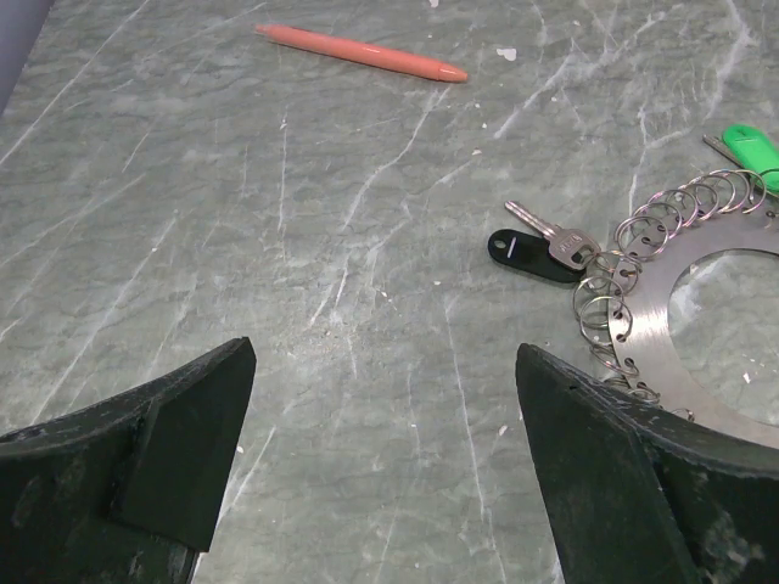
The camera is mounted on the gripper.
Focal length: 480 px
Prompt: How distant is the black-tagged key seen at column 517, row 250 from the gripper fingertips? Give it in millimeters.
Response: 115 mm

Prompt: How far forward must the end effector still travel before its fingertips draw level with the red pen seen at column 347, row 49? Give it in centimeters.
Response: 22.7 cm

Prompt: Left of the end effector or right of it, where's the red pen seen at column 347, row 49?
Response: left

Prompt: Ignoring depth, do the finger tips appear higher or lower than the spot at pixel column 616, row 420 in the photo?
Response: higher

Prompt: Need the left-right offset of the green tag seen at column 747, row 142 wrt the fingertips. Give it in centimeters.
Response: 19.2 cm to the right

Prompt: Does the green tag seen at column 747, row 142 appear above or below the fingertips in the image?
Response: above

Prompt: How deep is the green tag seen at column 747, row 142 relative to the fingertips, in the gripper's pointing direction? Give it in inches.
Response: 5.9 in

